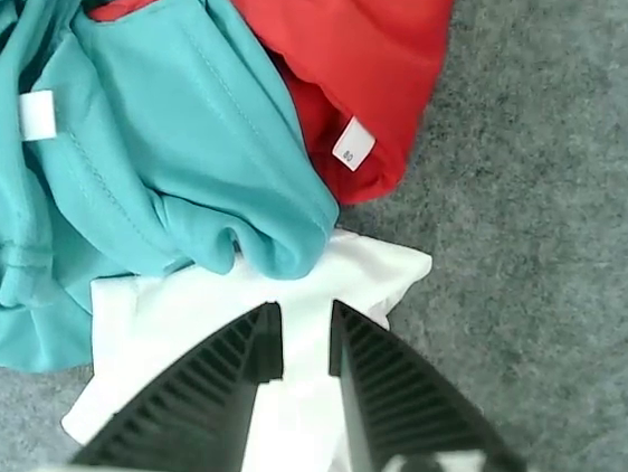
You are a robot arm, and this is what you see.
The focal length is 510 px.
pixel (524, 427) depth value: 243 mm
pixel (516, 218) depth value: 212 mm
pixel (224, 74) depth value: 137 mm
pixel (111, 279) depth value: 171 mm
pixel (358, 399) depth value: 95 mm
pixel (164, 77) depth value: 137 mm
